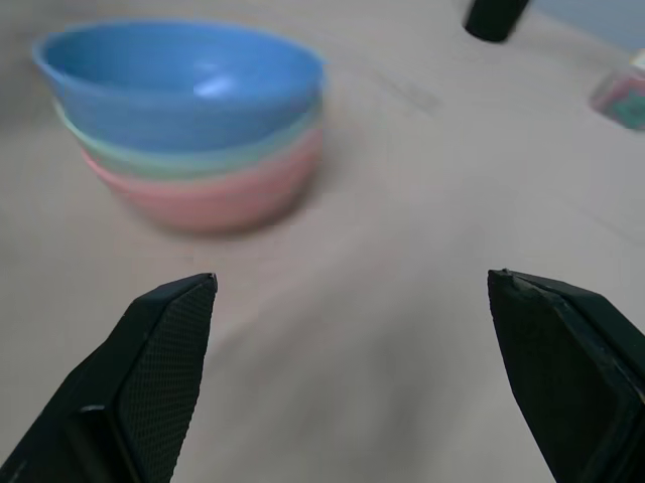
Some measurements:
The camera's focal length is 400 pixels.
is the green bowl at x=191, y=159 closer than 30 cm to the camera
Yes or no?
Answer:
yes
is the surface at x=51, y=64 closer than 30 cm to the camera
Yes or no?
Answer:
yes
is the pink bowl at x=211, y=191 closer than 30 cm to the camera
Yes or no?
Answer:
yes
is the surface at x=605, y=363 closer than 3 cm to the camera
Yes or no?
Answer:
no
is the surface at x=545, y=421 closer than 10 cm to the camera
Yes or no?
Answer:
yes
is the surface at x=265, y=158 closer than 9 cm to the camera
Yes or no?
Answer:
no
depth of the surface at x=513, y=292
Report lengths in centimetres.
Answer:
approx. 8.8 cm
